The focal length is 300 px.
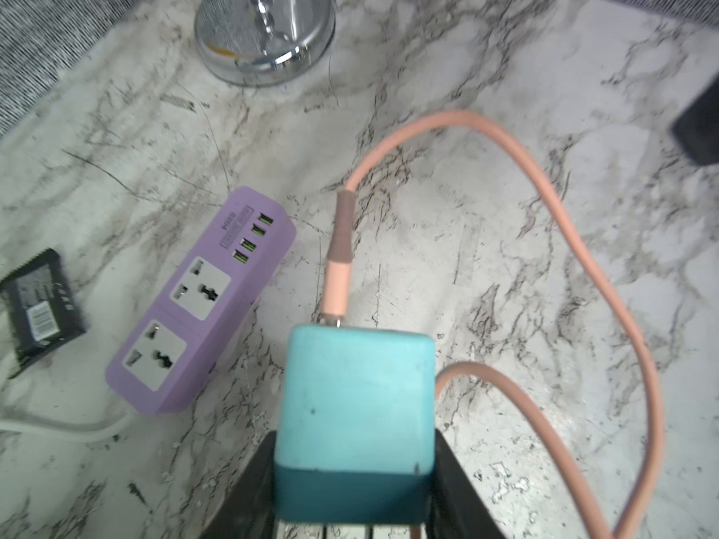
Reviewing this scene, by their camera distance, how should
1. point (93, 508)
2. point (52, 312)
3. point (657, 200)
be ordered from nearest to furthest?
point (93, 508) < point (52, 312) < point (657, 200)

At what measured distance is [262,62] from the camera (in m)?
0.278

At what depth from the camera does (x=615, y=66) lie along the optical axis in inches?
10.94

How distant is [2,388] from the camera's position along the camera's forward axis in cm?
21.5

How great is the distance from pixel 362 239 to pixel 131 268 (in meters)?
0.192

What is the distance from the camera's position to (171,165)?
267 millimetres

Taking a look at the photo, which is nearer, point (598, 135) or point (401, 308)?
point (401, 308)

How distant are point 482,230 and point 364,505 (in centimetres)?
20.6

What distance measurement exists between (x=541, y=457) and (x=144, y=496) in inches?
10.12

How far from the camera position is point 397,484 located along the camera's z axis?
7.2 centimetres

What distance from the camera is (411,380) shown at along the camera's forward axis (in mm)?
76

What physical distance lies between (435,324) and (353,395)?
0.154 m

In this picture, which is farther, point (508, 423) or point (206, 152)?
point (206, 152)

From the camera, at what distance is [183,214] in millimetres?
251

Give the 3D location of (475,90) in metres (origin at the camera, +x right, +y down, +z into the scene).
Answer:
(0.102, -0.148, 0.276)

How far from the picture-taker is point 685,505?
0.181m

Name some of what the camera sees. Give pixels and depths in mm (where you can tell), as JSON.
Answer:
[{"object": "pink cable", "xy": [593, 266]}, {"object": "purple power strip", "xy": [201, 304], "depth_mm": 197}, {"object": "teal cube charger", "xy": [358, 407], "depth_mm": 73}]

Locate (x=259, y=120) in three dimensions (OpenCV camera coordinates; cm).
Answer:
(-9.3, -12.9, 27.7)
